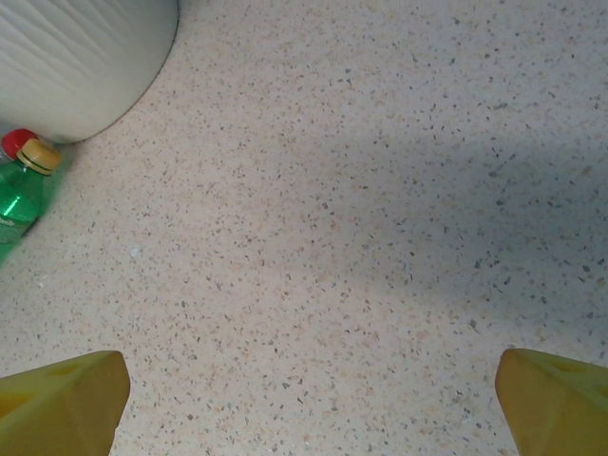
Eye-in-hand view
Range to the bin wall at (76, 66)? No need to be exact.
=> around 31 cm
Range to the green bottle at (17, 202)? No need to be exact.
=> around 34 cm
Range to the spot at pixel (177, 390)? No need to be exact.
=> around 25 cm
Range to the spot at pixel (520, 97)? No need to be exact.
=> around 22 cm
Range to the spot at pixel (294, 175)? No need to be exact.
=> around 26 cm
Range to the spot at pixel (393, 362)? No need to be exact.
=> around 20 cm
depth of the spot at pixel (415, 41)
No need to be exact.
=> around 26 cm
